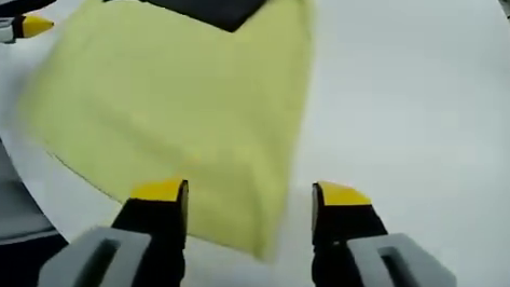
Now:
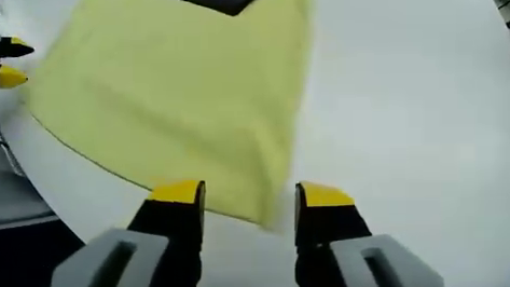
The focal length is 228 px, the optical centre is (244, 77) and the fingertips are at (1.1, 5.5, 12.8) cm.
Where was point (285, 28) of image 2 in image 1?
[286, 46]
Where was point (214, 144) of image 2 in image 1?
[209, 171]
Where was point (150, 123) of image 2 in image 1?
[145, 146]
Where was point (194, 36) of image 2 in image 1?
[190, 53]
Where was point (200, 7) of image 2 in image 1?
[197, 21]
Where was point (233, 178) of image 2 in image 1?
[227, 207]
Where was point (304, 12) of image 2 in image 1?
[307, 26]
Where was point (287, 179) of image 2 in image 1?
[283, 210]
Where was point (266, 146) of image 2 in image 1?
[263, 174]
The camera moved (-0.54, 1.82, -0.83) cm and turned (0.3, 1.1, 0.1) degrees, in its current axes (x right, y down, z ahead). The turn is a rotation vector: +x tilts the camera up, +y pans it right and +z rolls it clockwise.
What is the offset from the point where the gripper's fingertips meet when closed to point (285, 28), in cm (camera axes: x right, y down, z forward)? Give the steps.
Same point in image 1: (286, 46)
Lens distortion: small
Corrected for the turn = (286, 46) rotated by (-0.3, -1.1, -0.1) degrees = (281, 47)
Shift in y = 47 − 28 = 19 px
Pixels from centre = 47 − 77 = -30 px
Depth = (focal length × move down − pixels from centre × move ahead) / shift = (228 × 1.82 − (-30) × (-0.83)) / 19 = (414.96 − 24.9) / 19 = 390.06 / 19 = 20.5 cm
Right of the camera = (x − centre x) × depth / focal length = (285 − 244) × 20.5 / 228 = 3.7 cm
Down from the camera = (y − centre y) × depth / focal length = (28 − 77) × 20.5 / 228 = -4.4 cm
From the fingertips = (right, down, depth) − fingertips = (3.7, -4.4, 20.5) − (1.1, 5.5, 12.8) = (2.6, -9.9, 7.7) cm
Between the fingers? no
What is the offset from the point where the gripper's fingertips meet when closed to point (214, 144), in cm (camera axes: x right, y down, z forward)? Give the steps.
Same point in image 1: (209, 171)
Lens distortion: too large to triangulate
Depth by eye ≈ 14.8 cm
Right of the camera ≈ -2.0 cm
Down from the camera ≈ 4.5 cm
From the fingertips = (right, down, depth) − fingertips = (-2.0, 4.5, 14.8) − (1.1, 5.5, 12.8) = (-3.1, -1.0, 2.0) cm
Between the fingers? no
